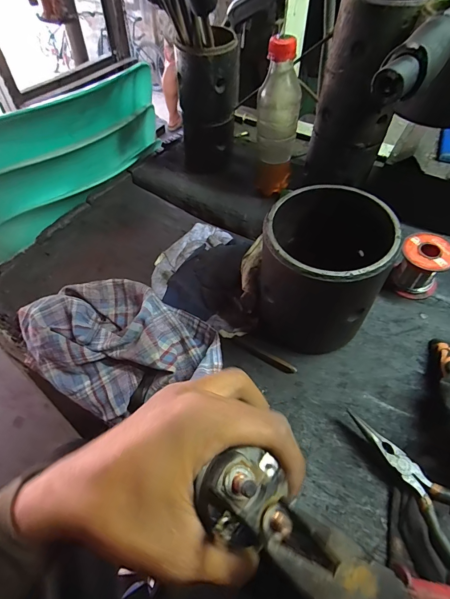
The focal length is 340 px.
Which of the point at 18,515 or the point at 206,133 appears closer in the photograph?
the point at 18,515

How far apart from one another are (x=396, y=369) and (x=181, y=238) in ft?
0.982

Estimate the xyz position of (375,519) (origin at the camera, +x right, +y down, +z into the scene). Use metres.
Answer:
(0.116, 0.171, 0.269)

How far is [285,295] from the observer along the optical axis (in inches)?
12.26

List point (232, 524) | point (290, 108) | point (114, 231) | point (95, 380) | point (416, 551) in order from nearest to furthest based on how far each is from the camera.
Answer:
1. point (232, 524)
2. point (416, 551)
3. point (95, 380)
4. point (290, 108)
5. point (114, 231)

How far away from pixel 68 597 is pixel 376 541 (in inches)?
12.94

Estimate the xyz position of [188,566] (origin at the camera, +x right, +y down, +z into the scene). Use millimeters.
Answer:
(-17, 123, 157)

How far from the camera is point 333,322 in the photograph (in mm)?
311

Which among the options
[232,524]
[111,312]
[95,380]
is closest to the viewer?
[232,524]

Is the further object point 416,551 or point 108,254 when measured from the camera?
point 108,254

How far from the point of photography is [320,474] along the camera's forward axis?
289 millimetres

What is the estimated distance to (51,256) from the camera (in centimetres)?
44.4

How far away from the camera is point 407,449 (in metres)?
0.301

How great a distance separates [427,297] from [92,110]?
52.0 cm

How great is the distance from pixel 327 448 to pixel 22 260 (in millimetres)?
422

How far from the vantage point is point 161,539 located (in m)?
0.159

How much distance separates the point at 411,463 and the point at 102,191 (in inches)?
19.99

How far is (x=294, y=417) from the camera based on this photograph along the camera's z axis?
1.048ft

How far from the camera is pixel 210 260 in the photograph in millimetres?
422

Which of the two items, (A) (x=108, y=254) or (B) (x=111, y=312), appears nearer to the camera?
(B) (x=111, y=312)

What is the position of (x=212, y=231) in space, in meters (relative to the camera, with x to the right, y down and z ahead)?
(-0.019, -0.094, 0.465)

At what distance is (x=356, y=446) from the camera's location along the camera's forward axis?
307mm

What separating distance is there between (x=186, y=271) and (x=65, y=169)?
0.896ft
